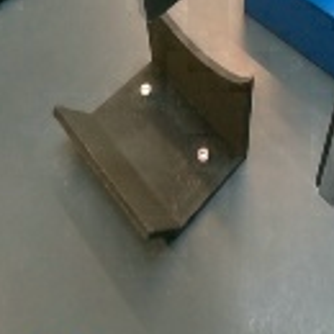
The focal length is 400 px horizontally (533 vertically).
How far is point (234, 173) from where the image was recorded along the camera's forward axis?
335 mm

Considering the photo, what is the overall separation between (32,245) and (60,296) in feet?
0.138

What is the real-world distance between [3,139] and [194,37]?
19.2cm

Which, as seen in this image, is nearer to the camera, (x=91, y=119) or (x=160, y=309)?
(x=160, y=309)

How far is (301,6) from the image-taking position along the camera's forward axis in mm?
355

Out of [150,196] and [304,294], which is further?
[150,196]

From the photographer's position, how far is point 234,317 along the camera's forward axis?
0.285 m

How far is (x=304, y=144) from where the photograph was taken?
13.34 inches

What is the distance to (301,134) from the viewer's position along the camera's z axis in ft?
1.127

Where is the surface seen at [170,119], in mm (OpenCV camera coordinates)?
(4, -32, 357)

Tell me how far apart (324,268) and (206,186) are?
10.4cm

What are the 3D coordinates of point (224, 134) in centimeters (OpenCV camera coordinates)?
(5.0, -2.1, 34.0)

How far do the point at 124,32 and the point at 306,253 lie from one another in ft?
0.810

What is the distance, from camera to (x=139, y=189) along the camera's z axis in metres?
0.319

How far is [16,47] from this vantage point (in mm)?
425

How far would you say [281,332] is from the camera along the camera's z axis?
0.276m
